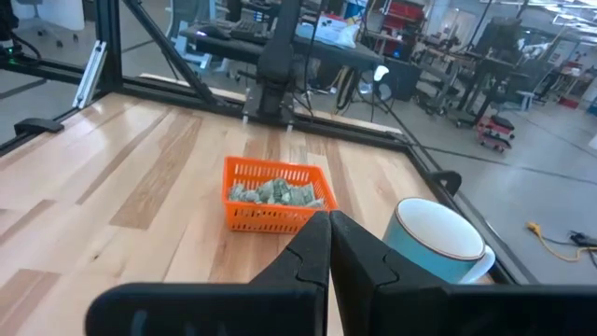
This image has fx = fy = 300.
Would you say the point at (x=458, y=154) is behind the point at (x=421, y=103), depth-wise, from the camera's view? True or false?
false
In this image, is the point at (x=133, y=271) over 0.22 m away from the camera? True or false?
true
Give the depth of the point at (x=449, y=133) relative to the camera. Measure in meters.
3.90
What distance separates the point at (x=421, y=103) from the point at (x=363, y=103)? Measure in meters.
1.17
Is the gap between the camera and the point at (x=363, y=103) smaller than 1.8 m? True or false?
false
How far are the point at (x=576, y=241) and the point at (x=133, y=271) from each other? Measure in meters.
3.16
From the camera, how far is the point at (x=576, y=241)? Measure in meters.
2.38
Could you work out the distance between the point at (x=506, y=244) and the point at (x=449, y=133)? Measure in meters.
2.09
